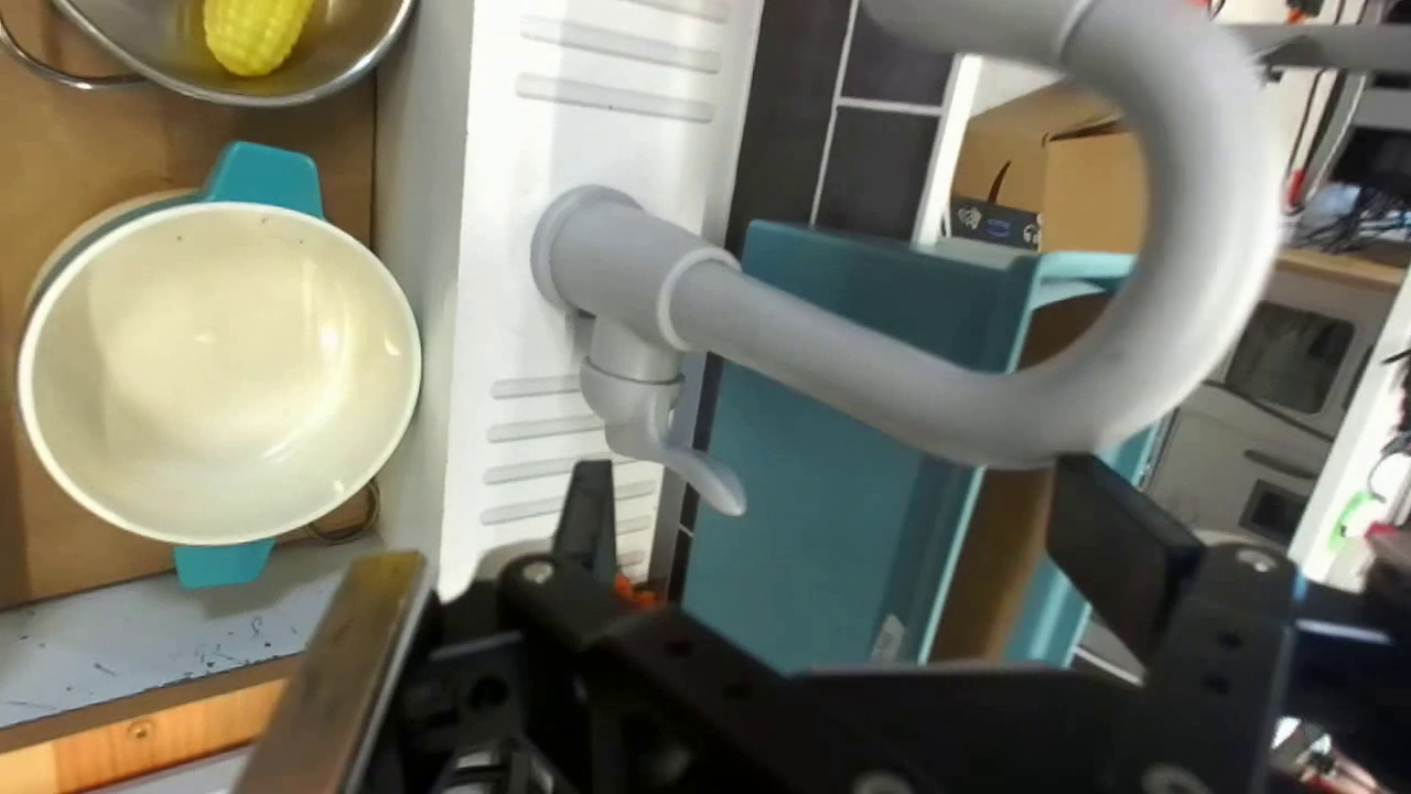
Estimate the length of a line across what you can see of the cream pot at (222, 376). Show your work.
True size ≈ 11.9 cm
Edges: (218, 203), (218, 545)
Size in the image = 545 − 203 = 342 px
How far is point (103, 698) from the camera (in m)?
0.28
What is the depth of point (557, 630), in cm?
9.7
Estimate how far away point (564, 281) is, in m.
0.30
